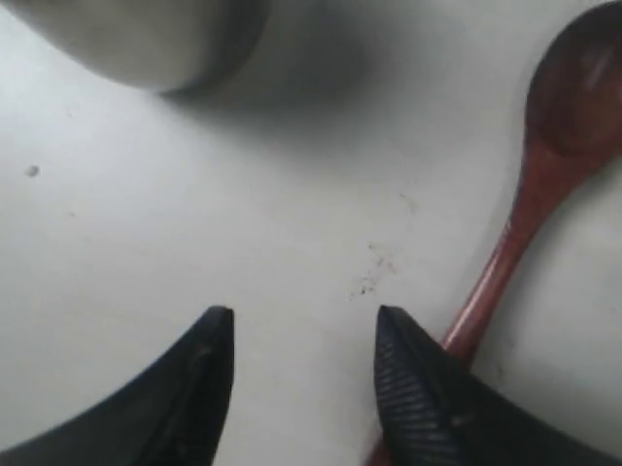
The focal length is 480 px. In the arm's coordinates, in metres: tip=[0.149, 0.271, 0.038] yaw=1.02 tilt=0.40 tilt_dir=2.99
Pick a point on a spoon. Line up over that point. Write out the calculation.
Spoon: at (573, 111)
Where the gripper would land: (327, 306)
Error right in the picture ≈ 0.075 m
Error up in the picture ≈ 0.065 m
Picture right, in the arm's axes = (cos(yaw), sin(yaw)) = (cos(1.02), sin(1.02)) = (0.523, 0.852)
Picture up, in the arm's axes = (-sin(yaw), cos(yaw)) = (-0.852, 0.523)
Move = error right · picture right + error up · picture up = 0.075 · (0.523, 0.852) + 0.065 · (-0.852, 0.523) = (-0.016, 0.098) m
Target = tip + move = (0.149, 0.271) + (-0.016, 0.098) = (0.133, 0.369) m
Distance to move = √((-0.016)² + 0.098²) = 0.099 m
Lined up already (within 0.02 m)? 0.099 ≥ 0.02, so no
